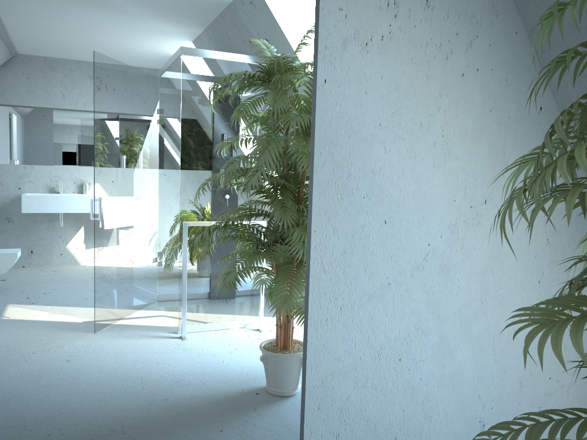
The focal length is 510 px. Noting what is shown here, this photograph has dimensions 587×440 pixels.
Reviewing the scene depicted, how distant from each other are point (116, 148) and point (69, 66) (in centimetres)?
24

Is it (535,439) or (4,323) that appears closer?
(535,439)

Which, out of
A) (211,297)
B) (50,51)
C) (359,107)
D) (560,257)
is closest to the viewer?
(50,51)

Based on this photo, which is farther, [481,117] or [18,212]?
[481,117]

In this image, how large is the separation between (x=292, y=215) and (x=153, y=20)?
2.33 ft

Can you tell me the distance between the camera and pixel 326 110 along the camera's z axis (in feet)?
5.45

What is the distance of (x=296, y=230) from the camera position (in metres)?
1.68

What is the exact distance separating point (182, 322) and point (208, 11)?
36.8 inches

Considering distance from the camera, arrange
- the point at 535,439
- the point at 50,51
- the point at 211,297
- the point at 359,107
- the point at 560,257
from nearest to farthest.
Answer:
the point at 535,439, the point at 50,51, the point at 211,297, the point at 359,107, the point at 560,257

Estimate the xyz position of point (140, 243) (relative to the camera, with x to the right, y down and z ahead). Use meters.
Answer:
(-0.45, 0.07, 1.48)

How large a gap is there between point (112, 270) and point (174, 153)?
1.25 feet

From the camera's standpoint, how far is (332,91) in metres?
1.66

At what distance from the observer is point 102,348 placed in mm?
1470

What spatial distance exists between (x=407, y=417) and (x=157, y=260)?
1.12 metres

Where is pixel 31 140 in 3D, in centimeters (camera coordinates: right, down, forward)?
(-69, -21, 135)

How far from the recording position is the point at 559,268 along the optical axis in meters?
2.17

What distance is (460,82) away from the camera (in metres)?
1.86

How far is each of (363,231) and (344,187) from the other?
170 millimetres

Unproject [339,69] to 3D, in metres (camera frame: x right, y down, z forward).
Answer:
(0.15, -0.49, 1.67)

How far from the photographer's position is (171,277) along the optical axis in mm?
1529

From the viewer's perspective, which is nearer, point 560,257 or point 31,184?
point 31,184

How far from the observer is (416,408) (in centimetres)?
193

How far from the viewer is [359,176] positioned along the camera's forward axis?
173cm
